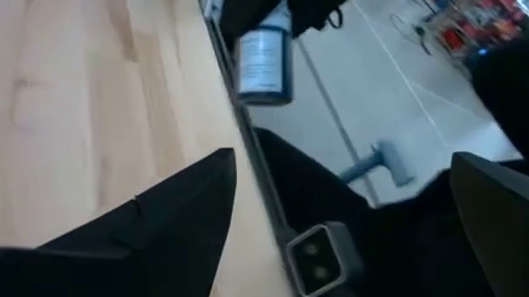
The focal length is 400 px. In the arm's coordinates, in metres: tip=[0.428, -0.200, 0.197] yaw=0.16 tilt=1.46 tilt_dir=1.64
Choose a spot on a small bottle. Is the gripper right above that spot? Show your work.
Small bottle: pixel (263, 85)
Spot straight below the gripper: below the picture
Error right in the picture: about -0.027 m
Error up in the picture: about 0.021 m
Picture right, in the arm's axes = (cos(yaw), sin(yaw)) = (cos(0.16), sin(0.16)) = (0.987, 0.159)
Picture up, in the arm's axes = (-sin(yaw), cos(yaw)) = (-0.159, 0.987)
Move = error right * picture right + error up * picture up = -0.027 * (0.987, 0.159) + 0.021 * (-0.159, 0.987) = (-0.030, 0.016) m
Target = tip + move = (0.428, -0.200) + (-0.030, 0.016) = (0.398, -0.184) m
Distance to move = sqrt((-0.030)^2 + 0.016^2) = 0.034 m
Lined up (within 0.02 m)? 0.034 >= 0.02, so no
